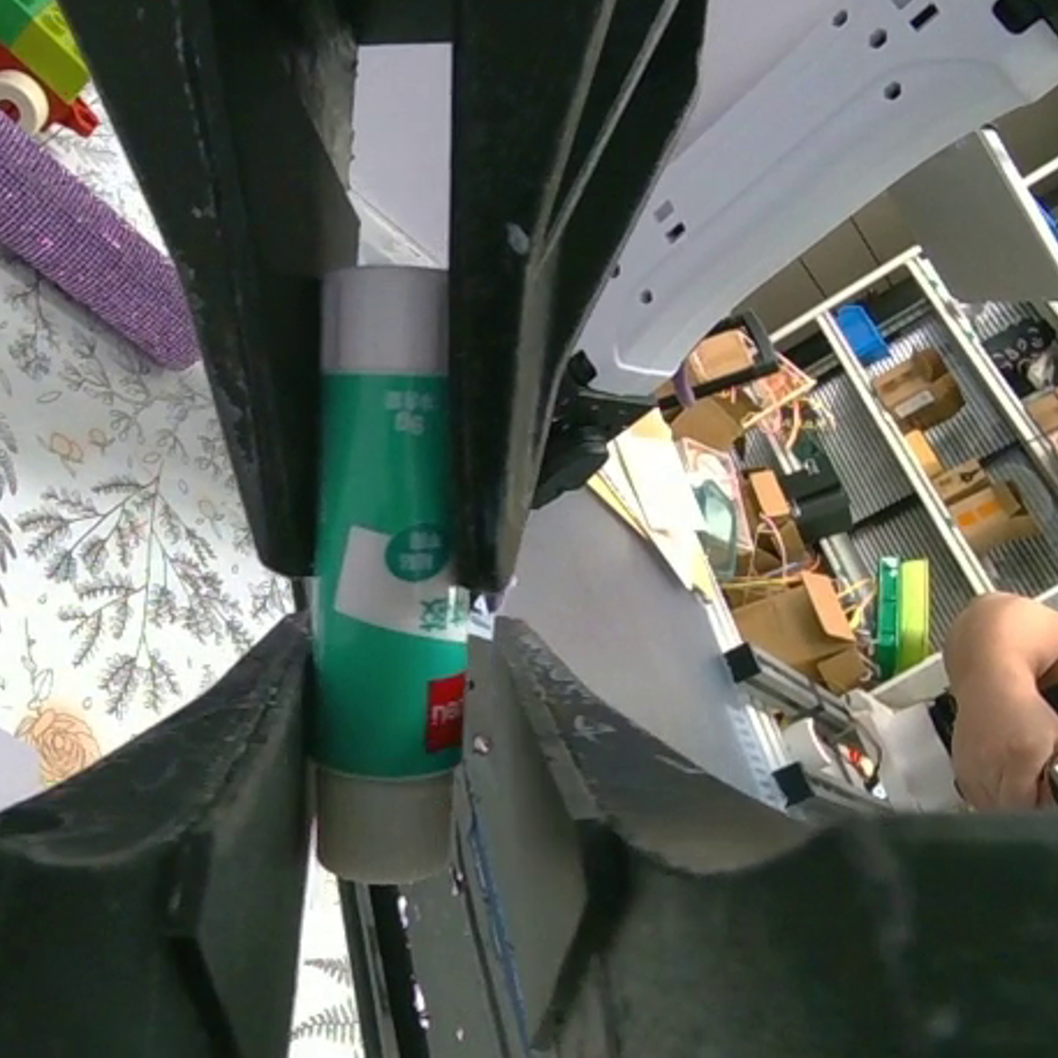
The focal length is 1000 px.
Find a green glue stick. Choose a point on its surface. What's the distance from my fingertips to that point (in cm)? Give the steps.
Where the fingertips would meet: at (406, 638), depth ~ 14.9 cm
Green glue stick: at (392, 605), depth ~ 11.6 cm
Forward = object depth - fingertip depth = 11.6 - 14.9 = -3.3 cm
Right of the fingertips ~ -0.1 cm
Down from the fingertips ~ -0.8 cm
Straight-line distance = sqrt(forward**2 + right**2 + down**2) = sqrt((-3.3)**2 + (-0.1)**2 + (-0.8)**2) = 3.4 cm
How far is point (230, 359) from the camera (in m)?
0.109
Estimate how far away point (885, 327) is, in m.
4.162
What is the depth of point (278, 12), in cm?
11.0
